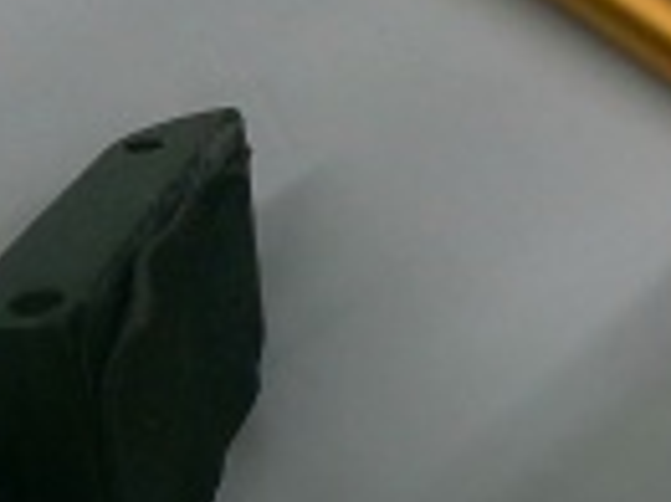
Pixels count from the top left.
[request] Distance between pixel (335, 135) and the brush located at (668, 38) please
A rough figure will do.
[reply] roughly 0.03 metres
[request] How far from the camera would you say pixel (637, 468) is? A rough figure will do.
[reply] Looks like 0.10 metres.
[request] I want to know how far pixel (386, 289) is from pixel (571, 325). A rough figure will do.
[reply] They're about 0.02 metres apart.
[request] From this vantage point, how far off is the brush located at (668, 38)? A rough figure will do.
[reply] It's roughly 0.11 metres from the lens.
[request] How far does pixel (571, 325) lie from the point of view of this shot? A rough figure will do.
[reply] About 0.10 metres.
[request] What's the camera's distance to pixel (453, 207)? A rough figure will do.
[reply] Looks like 0.11 metres.
